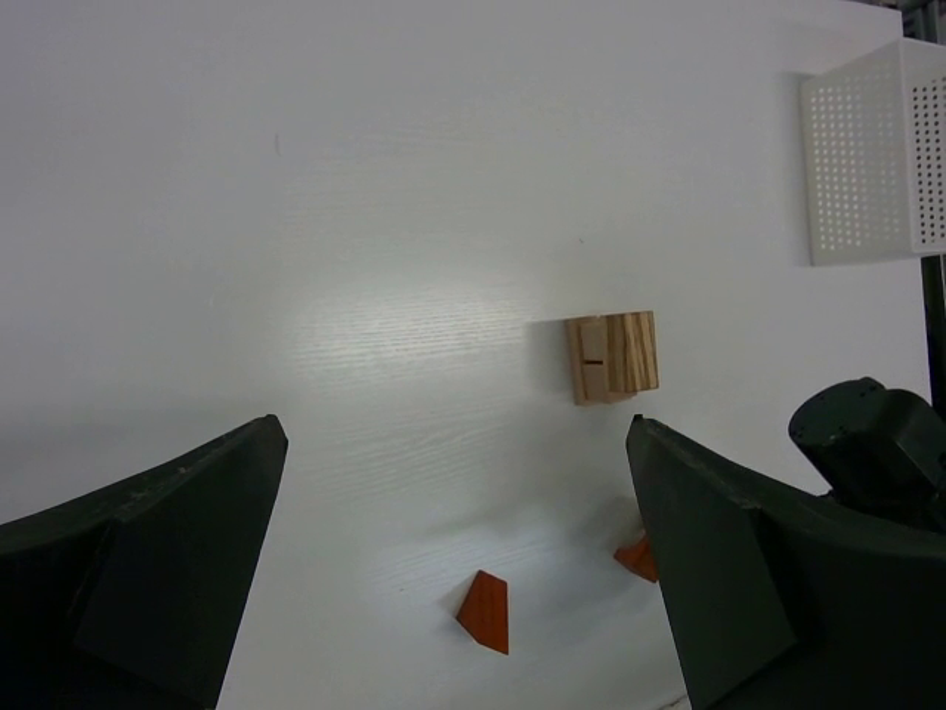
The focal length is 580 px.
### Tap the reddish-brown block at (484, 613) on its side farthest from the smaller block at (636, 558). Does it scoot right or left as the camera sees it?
Right.

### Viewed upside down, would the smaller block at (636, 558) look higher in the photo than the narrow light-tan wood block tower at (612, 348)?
Yes.

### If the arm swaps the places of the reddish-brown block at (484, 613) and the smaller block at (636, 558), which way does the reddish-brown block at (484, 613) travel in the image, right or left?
Right.

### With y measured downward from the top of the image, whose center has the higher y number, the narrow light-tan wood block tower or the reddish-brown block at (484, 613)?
The reddish-brown block.

